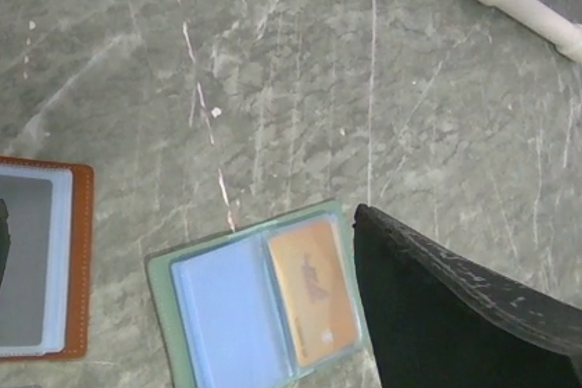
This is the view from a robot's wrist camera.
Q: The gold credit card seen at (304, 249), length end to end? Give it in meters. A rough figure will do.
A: Lengthwise, the gold credit card seen at (304, 249) comes in at around 0.09 m.
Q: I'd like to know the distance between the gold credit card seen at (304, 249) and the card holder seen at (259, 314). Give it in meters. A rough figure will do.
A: From the gold credit card seen at (304, 249) to the card holder seen at (259, 314) it is 0.06 m.
